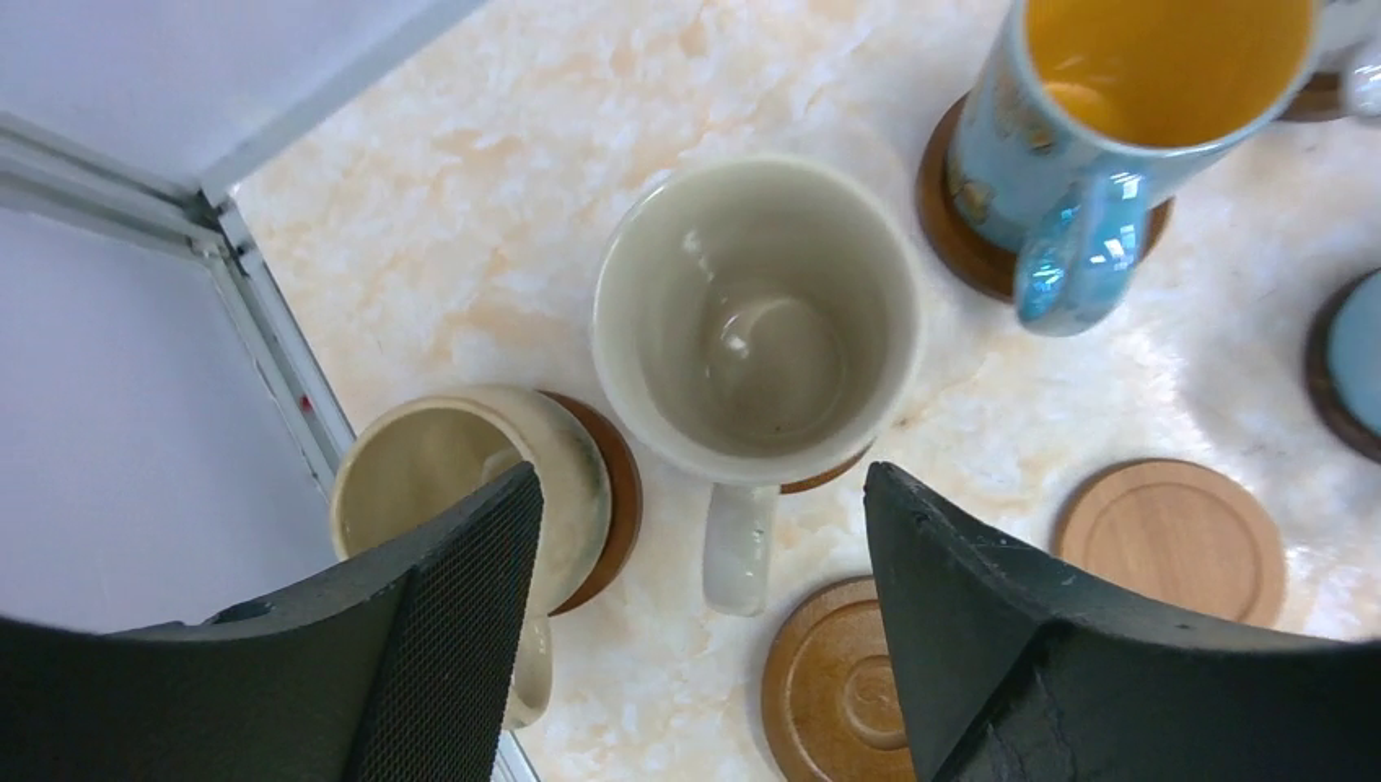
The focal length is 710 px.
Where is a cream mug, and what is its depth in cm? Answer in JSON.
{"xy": [754, 329], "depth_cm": 32.9}
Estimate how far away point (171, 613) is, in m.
0.28
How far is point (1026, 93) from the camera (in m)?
0.21
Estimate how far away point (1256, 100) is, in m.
0.21
